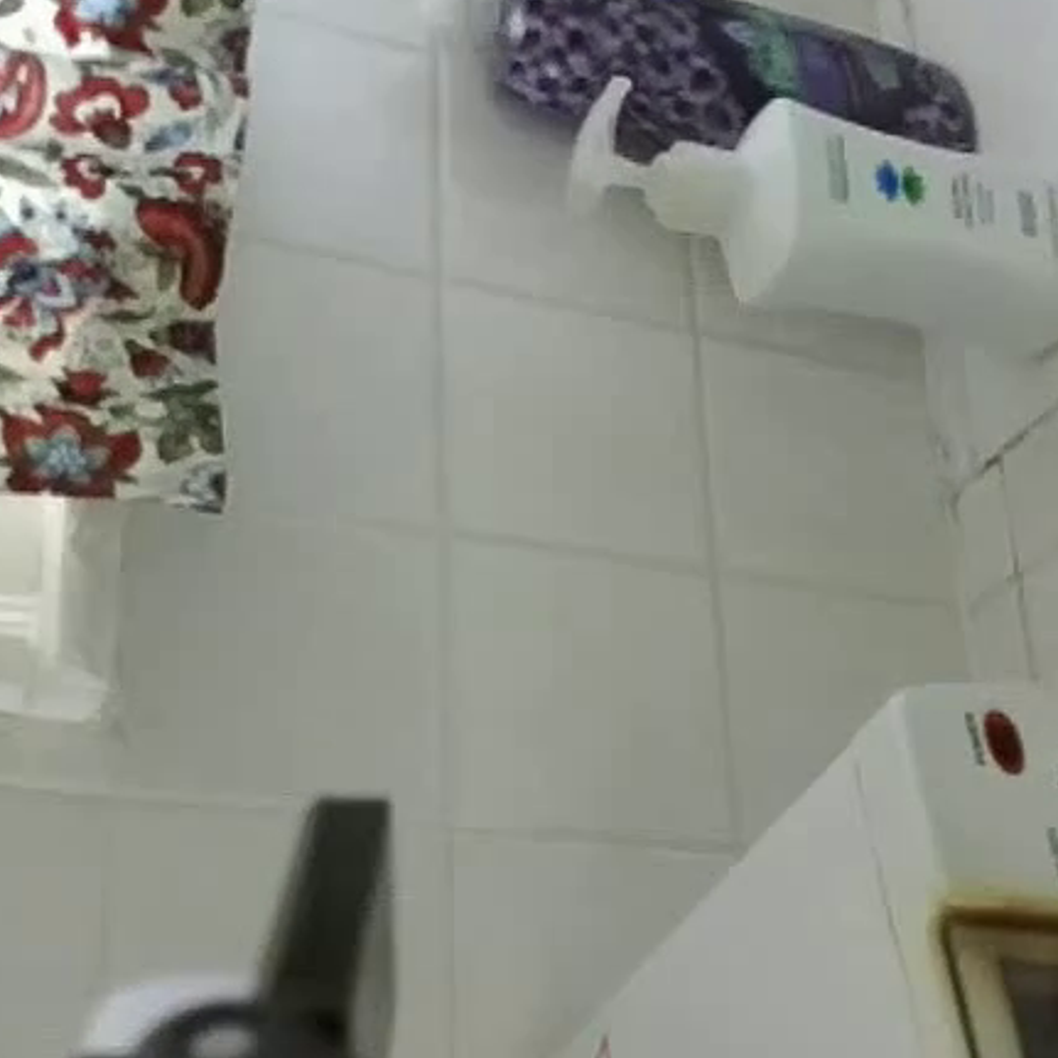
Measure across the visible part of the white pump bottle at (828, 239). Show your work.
True size ~ 6.9 cm
Edge pixels: (817, 307), (849, 123)
Size in pixels = sqrt((849 - 817)**2 + (307 - 123)**2) = 187 px
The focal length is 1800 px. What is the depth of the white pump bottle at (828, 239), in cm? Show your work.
Distance = focal length * true size / size in pixels = 1800 * 6.9 / 187 = 66.4 cm
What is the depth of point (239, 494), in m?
0.631
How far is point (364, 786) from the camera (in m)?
0.601
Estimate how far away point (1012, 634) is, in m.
0.709
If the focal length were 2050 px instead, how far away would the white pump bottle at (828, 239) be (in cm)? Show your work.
Distance = focal length * true size / size in pixels = 2050 * 6.9 / 187 = 75.6 cm
